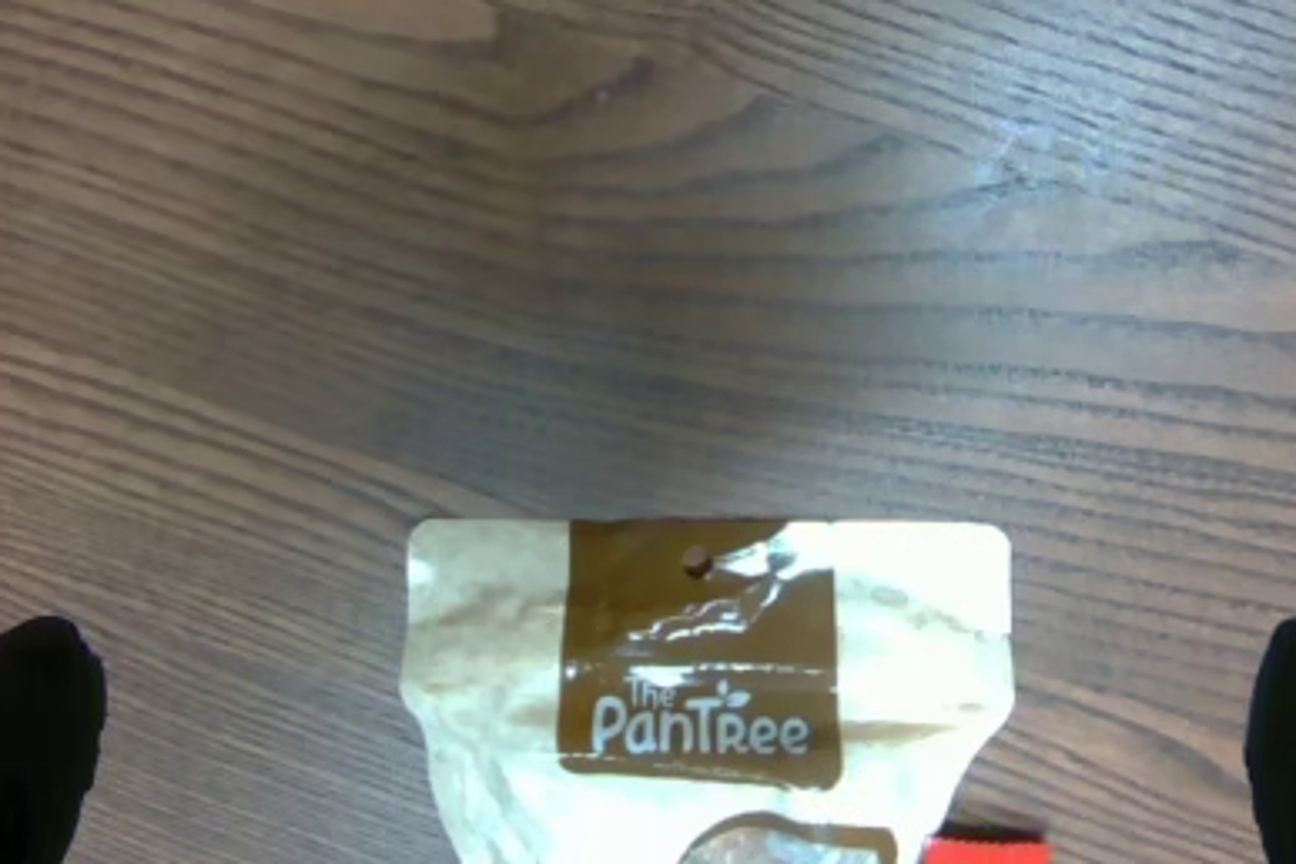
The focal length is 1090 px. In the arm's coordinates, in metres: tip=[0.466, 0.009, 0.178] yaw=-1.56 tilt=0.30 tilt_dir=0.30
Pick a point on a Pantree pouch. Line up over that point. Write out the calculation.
Pantree pouch: at (708, 691)
Going straight down, the gripper lands at: (719, 313)
Gap right in the picture ≈ 0.000 m
Gap up in the picture ≈ -0.093 m
Picture right, in the arm's axes = (cos(yaw), sin(yaw)) = (cos(-1.56), sin(-1.56)) = (0.011, -1.000)
Picture up, in the arm's axes = (-sin(yaw), cos(yaw)) = (1.000, 0.011)
Move = gap right × picture right + gap up × picture up = 0.000 × (0.011, -1.000) + (-0.093) × (1.000, 0.011) = (-0.093, -0.001) m
New position = tip + move = (0.466, 0.009) + (-0.093, -0.001) = (0.373, 0.008) m
Distance to move = √((-0.093)² + (-0.001)²) = 0.093 m
Lined up before moving (within 0.02 m)? 0.093 ≥ 0.02, so no
